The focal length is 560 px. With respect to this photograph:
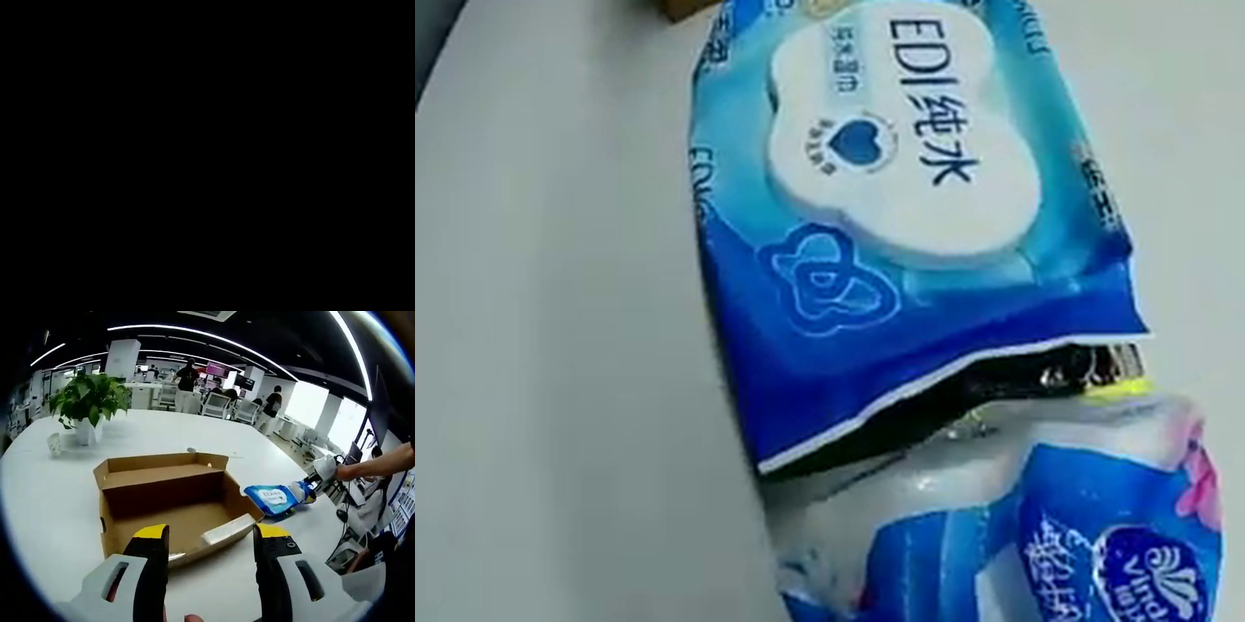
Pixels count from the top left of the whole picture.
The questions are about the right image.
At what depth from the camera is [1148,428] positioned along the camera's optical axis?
0.074 meters

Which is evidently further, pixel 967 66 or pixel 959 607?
pixel 967 66

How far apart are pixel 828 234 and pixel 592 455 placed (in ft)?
0.347

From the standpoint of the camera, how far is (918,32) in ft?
0.549

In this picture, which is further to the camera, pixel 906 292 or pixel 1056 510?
pixel 906 292

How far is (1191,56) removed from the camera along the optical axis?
0.199m

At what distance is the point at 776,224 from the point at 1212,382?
0.140 metres

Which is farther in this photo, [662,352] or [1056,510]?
[662,352]

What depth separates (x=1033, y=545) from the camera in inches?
2.60

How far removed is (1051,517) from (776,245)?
9.1 centimetres

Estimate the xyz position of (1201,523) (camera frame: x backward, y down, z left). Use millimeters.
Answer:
(-62, 31, -52)

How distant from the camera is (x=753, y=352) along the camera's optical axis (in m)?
0.124

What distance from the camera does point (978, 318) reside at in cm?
12.0

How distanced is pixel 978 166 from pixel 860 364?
0.204 ft

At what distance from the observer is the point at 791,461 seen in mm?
118

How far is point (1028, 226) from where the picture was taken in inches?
5.25

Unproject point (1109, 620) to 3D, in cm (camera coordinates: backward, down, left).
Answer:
(-5.7, 4.0, -3.4)
